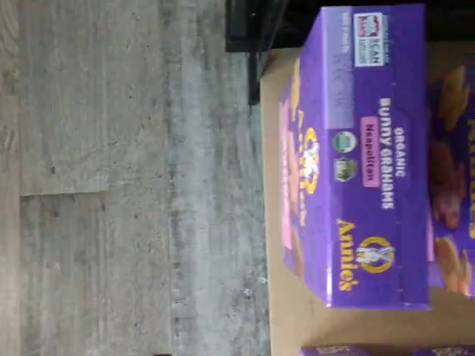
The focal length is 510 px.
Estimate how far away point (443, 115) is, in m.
0.326
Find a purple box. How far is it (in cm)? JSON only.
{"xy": [353, 133], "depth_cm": 22.9}
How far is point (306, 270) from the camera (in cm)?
28.0
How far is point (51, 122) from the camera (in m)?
0.504
